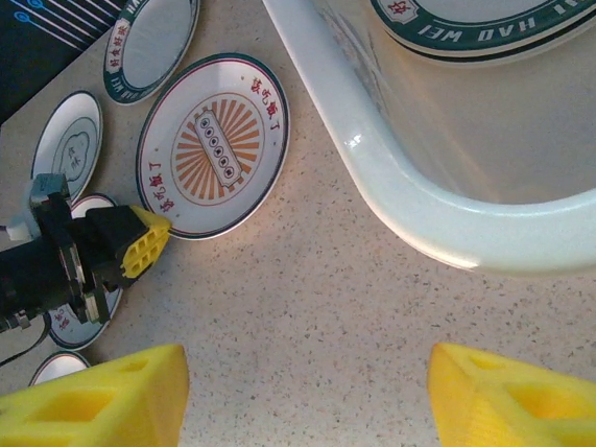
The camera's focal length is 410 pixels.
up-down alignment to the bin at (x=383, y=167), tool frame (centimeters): 4 up
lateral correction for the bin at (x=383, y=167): right
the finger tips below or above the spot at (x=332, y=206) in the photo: below
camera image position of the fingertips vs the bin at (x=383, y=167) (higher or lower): lower
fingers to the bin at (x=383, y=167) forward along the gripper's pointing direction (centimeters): 3
